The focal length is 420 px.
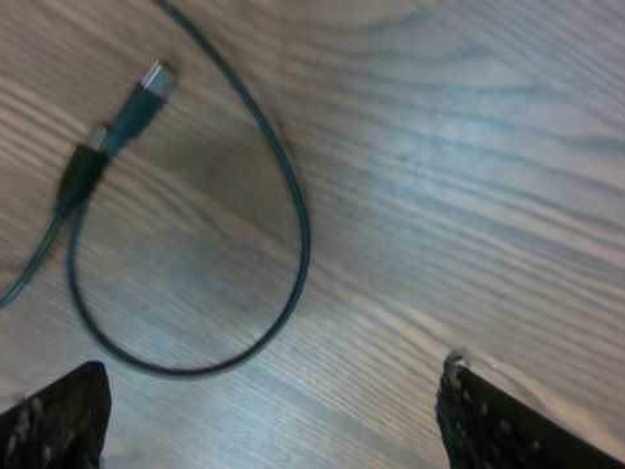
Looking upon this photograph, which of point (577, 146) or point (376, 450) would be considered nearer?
point (577, 146)

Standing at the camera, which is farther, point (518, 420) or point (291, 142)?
point (291, 142)

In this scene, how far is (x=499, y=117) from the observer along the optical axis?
20.1 cm

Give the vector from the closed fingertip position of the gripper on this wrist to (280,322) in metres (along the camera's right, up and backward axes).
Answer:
(-0.008, -0.013, -0.130)

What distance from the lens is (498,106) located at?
199mm

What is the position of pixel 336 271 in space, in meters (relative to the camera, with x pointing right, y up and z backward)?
(0.012, -0.019, -0.218)

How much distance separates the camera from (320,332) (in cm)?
22.7

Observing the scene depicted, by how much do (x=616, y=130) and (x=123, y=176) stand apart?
23.3 cm

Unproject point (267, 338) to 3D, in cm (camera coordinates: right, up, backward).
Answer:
(-2.5, -5.6, -22.7)

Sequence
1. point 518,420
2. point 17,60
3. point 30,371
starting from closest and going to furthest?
point 518,420
point 17,60
point 30,371

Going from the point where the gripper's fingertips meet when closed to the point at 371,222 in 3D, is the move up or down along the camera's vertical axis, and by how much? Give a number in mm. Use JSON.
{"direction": "up", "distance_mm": 40}

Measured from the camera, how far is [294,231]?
21.3 centimetres

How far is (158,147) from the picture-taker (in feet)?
0.67

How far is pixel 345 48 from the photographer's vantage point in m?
0.19

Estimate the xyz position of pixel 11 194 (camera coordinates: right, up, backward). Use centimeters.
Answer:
(-15.9, 2.1, -20.8)

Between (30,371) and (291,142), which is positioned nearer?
(291,142)

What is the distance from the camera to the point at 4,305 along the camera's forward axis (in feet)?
0.73

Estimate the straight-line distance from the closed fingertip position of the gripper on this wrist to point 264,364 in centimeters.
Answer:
14.3

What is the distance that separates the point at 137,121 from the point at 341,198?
10.6 cm

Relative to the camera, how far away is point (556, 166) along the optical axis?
0.21 metres

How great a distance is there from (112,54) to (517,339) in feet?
0.81

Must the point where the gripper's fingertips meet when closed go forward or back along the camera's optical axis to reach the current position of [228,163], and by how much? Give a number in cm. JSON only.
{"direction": "forward", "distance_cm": 11.0}

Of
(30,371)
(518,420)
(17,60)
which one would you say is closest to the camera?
(518,420)

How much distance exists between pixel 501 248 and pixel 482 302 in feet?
0.10

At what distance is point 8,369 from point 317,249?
196 mm

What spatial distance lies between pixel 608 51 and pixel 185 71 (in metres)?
0.19

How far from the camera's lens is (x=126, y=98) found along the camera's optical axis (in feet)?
0.65
